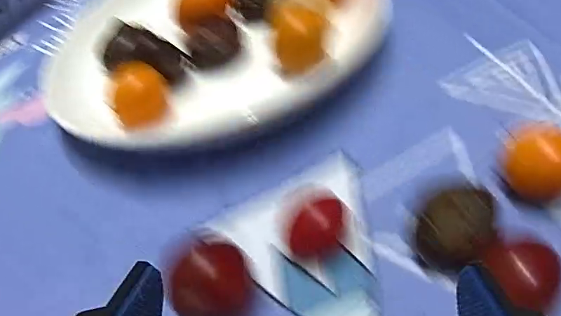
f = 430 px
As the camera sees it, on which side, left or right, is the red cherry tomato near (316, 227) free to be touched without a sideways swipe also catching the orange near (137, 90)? right
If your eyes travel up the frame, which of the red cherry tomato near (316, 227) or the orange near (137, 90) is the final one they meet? the orange
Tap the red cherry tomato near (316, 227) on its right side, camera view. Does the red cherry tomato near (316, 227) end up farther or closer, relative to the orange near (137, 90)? closer
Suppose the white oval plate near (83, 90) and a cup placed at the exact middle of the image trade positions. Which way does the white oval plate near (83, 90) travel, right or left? right
